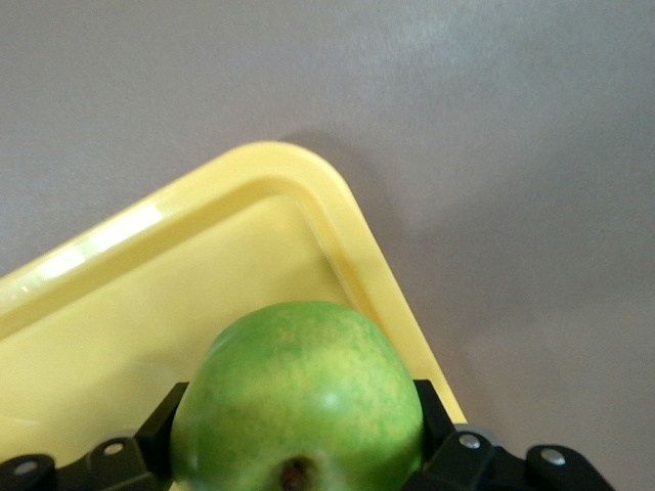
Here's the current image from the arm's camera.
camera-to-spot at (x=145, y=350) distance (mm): 205
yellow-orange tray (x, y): (x=122, y=338)
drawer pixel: not found
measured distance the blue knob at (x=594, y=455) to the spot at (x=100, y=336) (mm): not visible
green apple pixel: (x=297, y=394)
